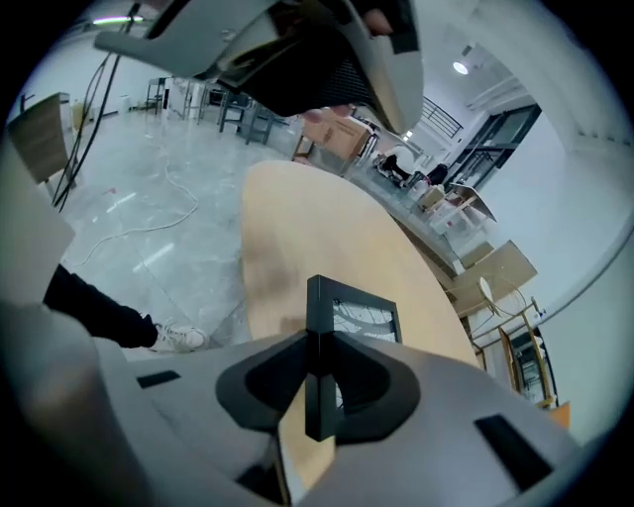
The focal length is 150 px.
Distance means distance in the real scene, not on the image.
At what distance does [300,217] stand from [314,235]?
50mm

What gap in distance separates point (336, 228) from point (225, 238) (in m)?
0.661

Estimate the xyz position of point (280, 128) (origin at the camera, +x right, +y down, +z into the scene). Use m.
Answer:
(-0.560, -1.827, 1.683)

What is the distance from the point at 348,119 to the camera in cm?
109.7

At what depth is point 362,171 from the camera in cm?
190.3

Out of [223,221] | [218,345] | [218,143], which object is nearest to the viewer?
[218,345]

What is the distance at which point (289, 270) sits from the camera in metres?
0.199

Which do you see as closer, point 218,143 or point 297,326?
point 297,326

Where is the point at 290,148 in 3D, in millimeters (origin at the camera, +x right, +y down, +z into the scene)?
(-423, -1557, 1825)

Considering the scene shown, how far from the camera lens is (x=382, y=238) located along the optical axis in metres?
0.387

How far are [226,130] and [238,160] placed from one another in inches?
53.82

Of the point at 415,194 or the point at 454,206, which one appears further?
the point at 415,194

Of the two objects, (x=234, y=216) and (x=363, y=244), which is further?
(x=234, y=216)

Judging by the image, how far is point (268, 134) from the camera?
1.753m

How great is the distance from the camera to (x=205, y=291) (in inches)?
20.16

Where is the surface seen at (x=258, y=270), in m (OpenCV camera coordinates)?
(-0.078, 0.018, 0.178)

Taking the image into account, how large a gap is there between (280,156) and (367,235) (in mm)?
2057

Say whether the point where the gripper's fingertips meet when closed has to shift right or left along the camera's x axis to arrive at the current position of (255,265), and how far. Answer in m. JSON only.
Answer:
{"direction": "left", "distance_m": 0.076}

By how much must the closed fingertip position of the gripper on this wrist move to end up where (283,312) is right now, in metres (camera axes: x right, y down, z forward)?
(-0.035, 0.011, 0.055)

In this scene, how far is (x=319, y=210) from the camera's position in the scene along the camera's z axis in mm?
328

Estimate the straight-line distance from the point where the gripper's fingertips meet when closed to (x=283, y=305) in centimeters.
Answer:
7.0

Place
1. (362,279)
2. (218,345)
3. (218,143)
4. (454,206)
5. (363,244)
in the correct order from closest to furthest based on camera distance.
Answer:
(362,279) → (363,244) → (218,345) → (218,143) → (454,206)

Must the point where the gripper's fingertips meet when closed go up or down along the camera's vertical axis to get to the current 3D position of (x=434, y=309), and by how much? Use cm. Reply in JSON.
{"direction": "down", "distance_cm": 7.4}

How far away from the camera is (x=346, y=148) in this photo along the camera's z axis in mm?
1272

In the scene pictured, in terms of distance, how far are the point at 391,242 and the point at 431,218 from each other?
7.970 feet

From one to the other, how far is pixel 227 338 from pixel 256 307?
480mm

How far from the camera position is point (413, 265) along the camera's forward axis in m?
0.373
